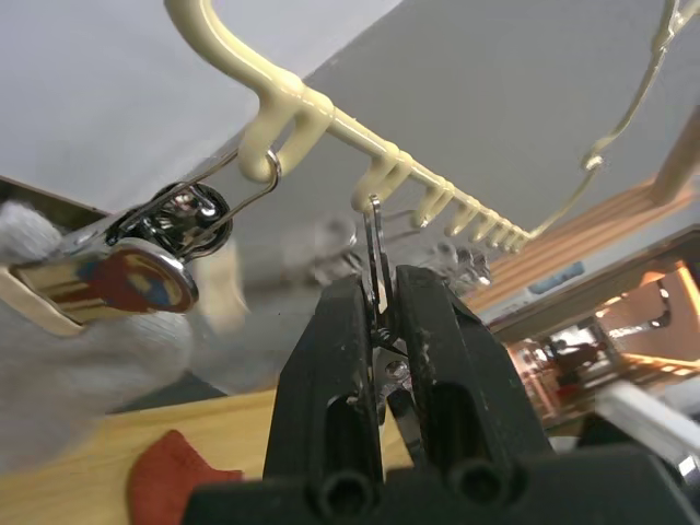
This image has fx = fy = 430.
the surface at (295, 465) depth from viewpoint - 6.2 centimetres
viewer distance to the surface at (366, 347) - 7.8 centimetres
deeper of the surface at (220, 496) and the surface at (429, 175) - the surface at (429, 175)
